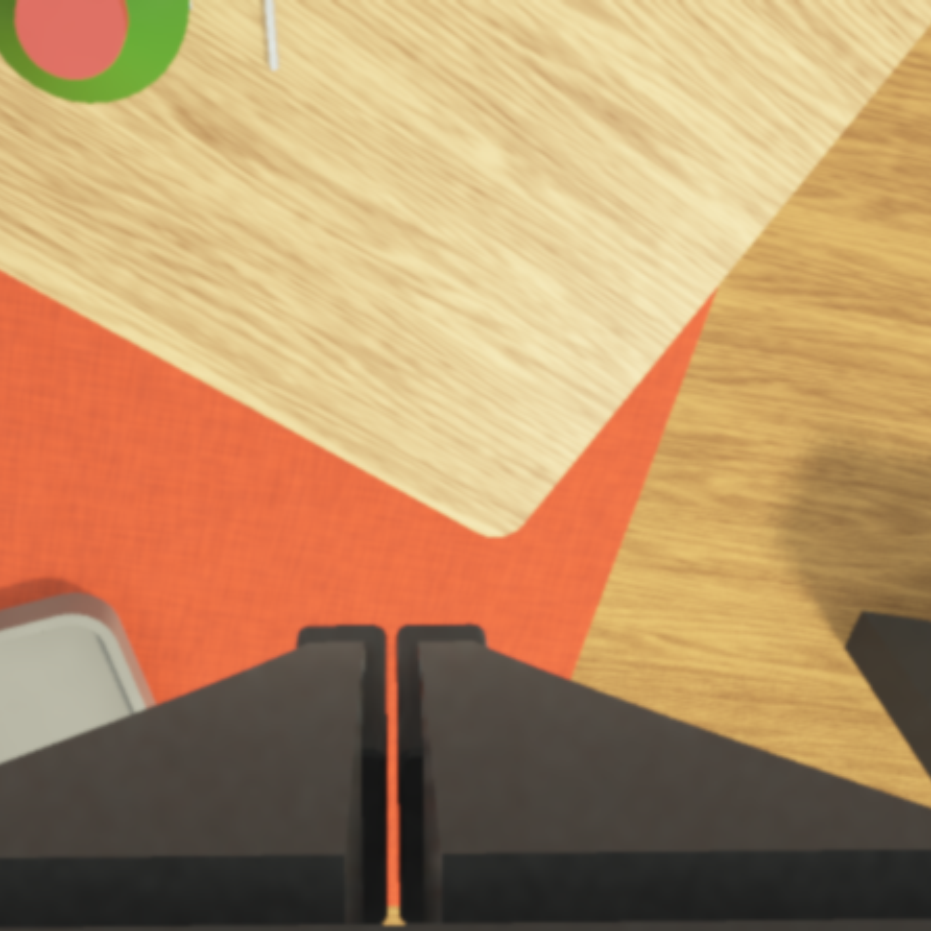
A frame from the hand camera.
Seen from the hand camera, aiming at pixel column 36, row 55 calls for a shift up.
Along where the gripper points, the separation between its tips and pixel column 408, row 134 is 0.436 metres.
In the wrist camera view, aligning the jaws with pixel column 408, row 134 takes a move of 0.008 metres to the right and 0.032 metres up.
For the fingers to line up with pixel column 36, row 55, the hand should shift 0.099 metres to the left.
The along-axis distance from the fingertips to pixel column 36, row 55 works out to 0.281 metres.
